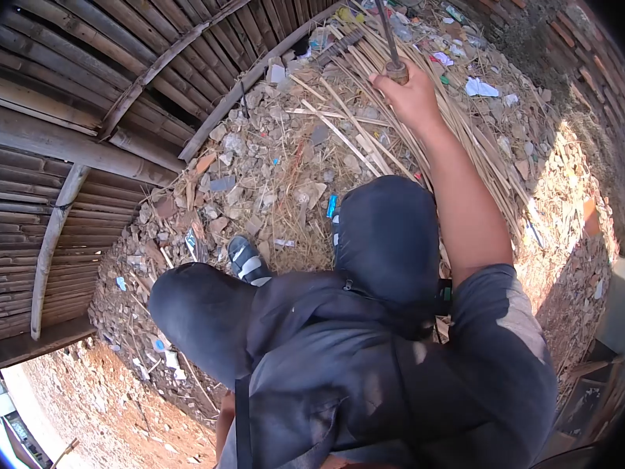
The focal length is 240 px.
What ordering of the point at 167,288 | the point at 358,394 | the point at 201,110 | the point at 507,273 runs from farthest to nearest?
1. the point at 201,110
2. the point at 167,288
3. the point at 507,273
4. the point at 358,394

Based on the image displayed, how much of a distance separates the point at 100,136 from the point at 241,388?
0.63 metres

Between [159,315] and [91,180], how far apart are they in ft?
1.76

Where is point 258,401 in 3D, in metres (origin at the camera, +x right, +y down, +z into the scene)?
(-0.068, 0.221, 0.256)

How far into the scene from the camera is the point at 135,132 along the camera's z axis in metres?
0.48

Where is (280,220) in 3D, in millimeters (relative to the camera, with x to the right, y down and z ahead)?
(-95, -42, 716)

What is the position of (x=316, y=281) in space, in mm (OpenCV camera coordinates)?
(6, 72, 366)

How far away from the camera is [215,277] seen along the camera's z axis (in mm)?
422

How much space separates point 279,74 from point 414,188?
67.3 centimetres

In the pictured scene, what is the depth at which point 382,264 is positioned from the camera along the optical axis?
36.4 cm

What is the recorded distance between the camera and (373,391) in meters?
0.20

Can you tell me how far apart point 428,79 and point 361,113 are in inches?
19.62

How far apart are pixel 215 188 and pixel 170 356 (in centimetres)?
70.3

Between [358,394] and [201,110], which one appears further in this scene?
[201,110]

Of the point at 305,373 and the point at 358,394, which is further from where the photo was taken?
the point at 305,373

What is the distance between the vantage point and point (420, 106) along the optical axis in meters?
0.27

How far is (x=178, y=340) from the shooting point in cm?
35.2

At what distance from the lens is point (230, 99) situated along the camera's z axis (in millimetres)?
675

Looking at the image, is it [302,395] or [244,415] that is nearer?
[244,415]

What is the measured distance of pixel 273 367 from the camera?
0.32 metres

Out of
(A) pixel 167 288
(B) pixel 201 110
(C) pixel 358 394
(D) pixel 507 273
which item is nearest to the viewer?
(C) pixel 358 394

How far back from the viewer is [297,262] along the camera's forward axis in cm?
72.0

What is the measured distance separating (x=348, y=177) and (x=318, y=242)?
23.2 centimetres
